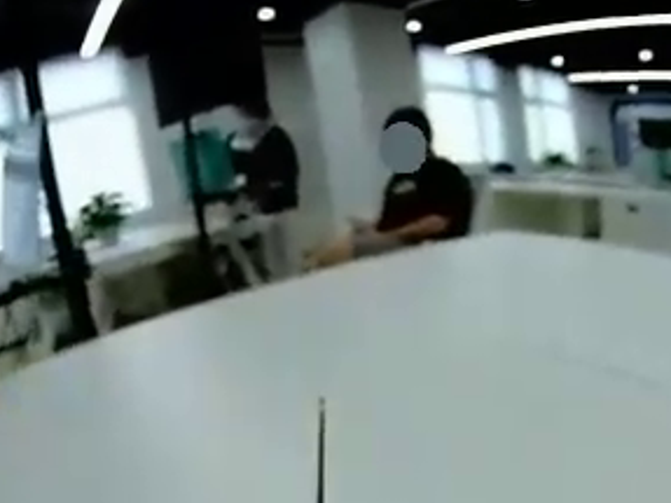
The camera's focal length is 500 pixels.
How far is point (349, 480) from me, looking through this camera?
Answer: Point (349, 480) appears at a camera distance of 10.3 inches.
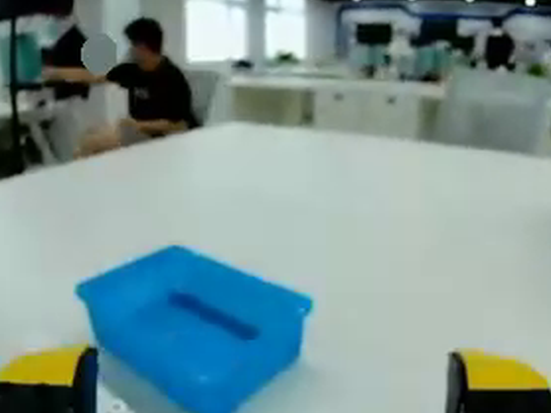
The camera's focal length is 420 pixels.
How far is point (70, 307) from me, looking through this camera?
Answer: Point (70, 307) appears at a camera distance of 15.1 inches.
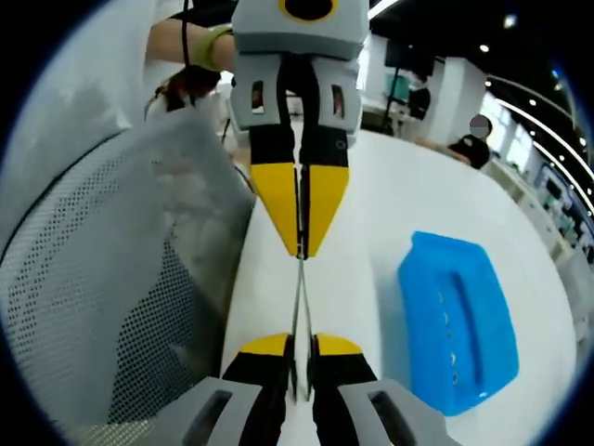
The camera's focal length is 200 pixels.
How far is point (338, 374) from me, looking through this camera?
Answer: Point (338, 374) appears at a camera distance of 2.4 inches.
